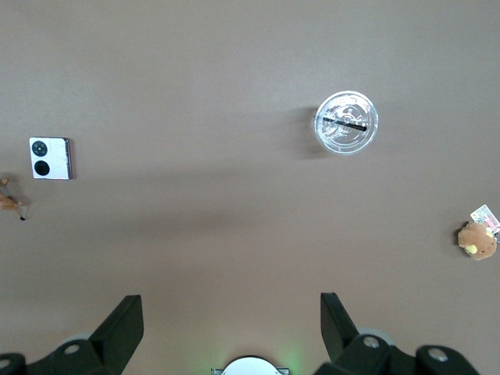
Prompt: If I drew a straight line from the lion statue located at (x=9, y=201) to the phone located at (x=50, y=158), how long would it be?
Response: The distance is about 0.134 meters.

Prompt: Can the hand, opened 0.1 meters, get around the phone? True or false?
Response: True

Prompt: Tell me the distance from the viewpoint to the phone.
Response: It's roughly 0.610 meters from the lens.

